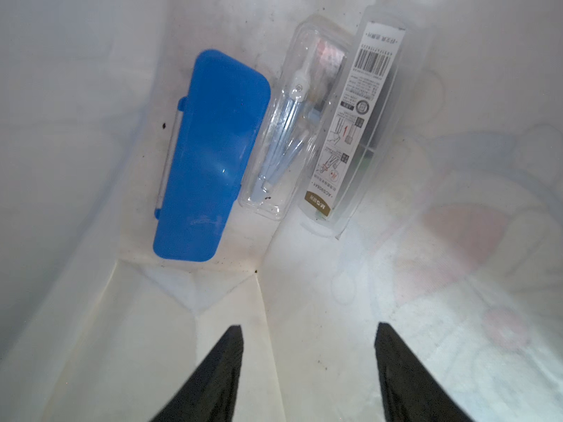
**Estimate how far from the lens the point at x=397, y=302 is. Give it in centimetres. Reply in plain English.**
The z-distance from the camera to the point at x=397, y=302 is 16.6 cm.

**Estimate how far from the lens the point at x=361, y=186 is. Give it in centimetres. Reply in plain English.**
The z-distance from the camera to the point at x=361, y=186 is 17.7 cm.

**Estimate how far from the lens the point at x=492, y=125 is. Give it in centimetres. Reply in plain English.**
The z-distance from the camera to the point at x=492, y=125 is 12.0 cm.

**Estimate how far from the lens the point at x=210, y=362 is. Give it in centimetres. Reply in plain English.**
The z-distance from the camera to the point at x=210, y=362 is 7.9 cm.

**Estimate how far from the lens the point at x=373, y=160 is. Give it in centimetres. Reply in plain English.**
The z-distance from the camera to the point at x=373, y=160 is 16.7 cm.

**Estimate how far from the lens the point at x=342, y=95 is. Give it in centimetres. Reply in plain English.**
The z-distance from the camera to the point at x=342, y=95 is 17.2 cm.

